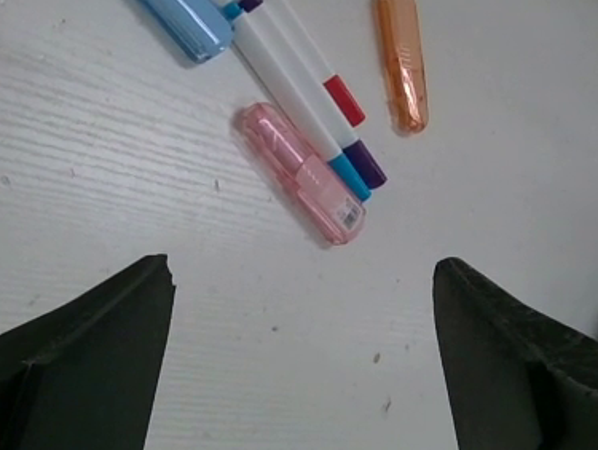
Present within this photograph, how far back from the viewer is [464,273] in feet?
0.414

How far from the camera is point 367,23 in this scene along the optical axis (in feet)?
1.178

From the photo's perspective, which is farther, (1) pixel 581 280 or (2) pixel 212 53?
(1) pixel 581 280

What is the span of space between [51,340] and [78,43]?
189mm

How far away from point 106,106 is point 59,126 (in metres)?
0.021

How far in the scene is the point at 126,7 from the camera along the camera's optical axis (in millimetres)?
267

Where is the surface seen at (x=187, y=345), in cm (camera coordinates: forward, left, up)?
(27.2, 4.8, -5.1)

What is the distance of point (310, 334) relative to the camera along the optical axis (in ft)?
1.030

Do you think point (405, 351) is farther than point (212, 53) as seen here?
Yes

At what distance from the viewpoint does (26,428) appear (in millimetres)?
80

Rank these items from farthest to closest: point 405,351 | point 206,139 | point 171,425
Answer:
point 405,351 → point 206,139 → point 171,425

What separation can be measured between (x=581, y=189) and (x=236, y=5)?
0.339 metres

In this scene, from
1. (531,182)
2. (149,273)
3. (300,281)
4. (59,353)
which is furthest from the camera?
(531,182)

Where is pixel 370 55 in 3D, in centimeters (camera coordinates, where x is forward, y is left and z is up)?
(35.9, -4.2, 9.9)

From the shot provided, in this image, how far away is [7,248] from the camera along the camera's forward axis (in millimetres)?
231

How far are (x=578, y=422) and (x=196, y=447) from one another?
23.0 cm

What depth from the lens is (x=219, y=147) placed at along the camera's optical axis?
0.290 m

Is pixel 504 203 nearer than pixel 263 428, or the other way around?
pixel 263 428

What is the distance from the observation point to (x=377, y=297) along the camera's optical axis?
34.5cm

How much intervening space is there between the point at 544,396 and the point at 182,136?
0.746 ft

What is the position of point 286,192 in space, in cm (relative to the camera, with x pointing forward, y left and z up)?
(31.0, 0.6, 1.6)

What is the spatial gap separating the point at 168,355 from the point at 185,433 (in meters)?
0.034

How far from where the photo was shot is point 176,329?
269 mm
